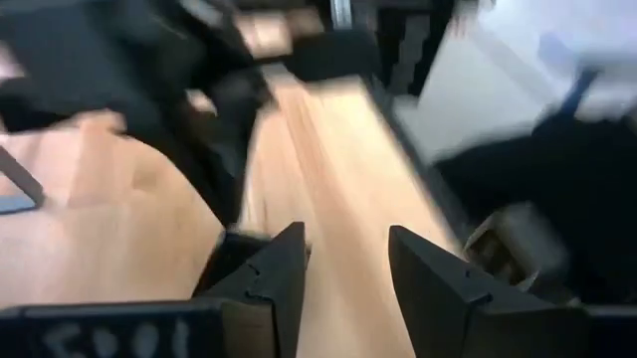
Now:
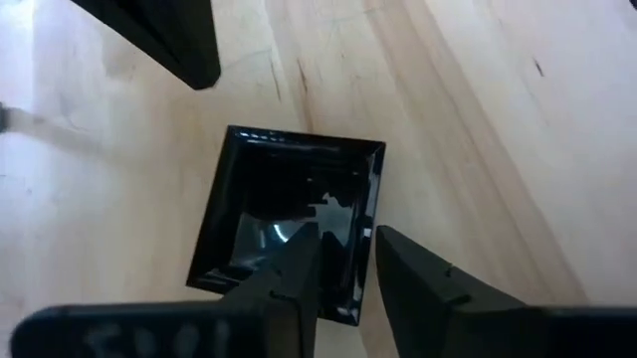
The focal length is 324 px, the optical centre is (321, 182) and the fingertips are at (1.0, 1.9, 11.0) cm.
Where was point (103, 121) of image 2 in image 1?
[122, 217]
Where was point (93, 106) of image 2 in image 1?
[116, 205]
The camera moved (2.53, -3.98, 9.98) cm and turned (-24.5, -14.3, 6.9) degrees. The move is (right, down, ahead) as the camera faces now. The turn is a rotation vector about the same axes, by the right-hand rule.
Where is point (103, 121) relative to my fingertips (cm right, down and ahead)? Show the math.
Match in image 1: (122, 217)
Lens distortion: small
Corrected for the turn = (122, 217) rotated by (24.5, 14.3, -6.9) degrees = (214, 96)
Disparity in x = 214 - 103 = 111 px
Pixels from centre = 214 - 321 = -107 px
Depth = (focal length * move right - pixels from centre * move ahead) / disparity = (324 * 2.53 - (-107) * 9.98) / 111 = (819.72 - (-1067.86)) / 111 = 1887.58 / 111 = 17.0 cm
Right of the camera ≈ -11.6 cm
Down from the camera ≈ -3.2 cm
Offset = (right, down, depth) - fingertips = (-11.6, -3.2, 17.0) - (1.0, 1.9, 11.0) = (-12.6, -5.1, 6.0) cm
Between the fingers? no
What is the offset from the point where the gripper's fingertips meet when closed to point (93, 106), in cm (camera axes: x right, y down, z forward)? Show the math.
Match in image 1: (116, 205)
Lens distortion: small
Corrected for the turn = (116, 205) rotated by (24.5, 14.3, -6.9) degrees = (205, 86)
Disparity in x = 205 - 93 = 112 px
Pixels from centre = 205 - 321 = -116 px
Depth = (focal length * move right - pixels from centre * move ahead) / disparity = (324 * 2.53 - (-116) * 9.98) / 112 = (819.72 - (-1157.68)) / 112 = 1977.4 / 112 = 17.7 cm
Right of the camera ≈ -12.7 cm
Down from the camera ≈ -4.2 cm
Offset = (right, down, depth) - fingertips = (-12.7, -4.2, 17.7) - (1.0, 1.9, 11.0) = (-13.7, -6.1, 6.7) cm
Between the fingers? no
